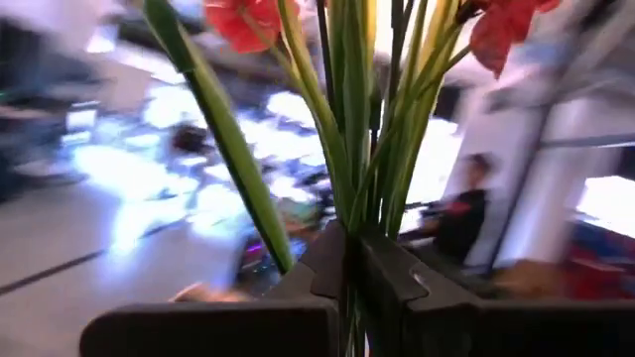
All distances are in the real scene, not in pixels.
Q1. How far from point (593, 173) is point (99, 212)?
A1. It comes to 527 centimeters.

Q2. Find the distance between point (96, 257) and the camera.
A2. Roughly 232 centimeters.

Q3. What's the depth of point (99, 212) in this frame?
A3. I'd estimate 299 centimeters.

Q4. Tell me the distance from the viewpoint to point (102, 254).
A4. The depth is 238 centimeters.

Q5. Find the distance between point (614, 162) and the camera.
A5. Roughly 364 centimeters.

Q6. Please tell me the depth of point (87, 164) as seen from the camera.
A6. 357 centimeters from the camera.

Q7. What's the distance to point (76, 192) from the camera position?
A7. About 322 centimeters.

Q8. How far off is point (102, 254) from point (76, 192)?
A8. My estimate is 126 centimeters.

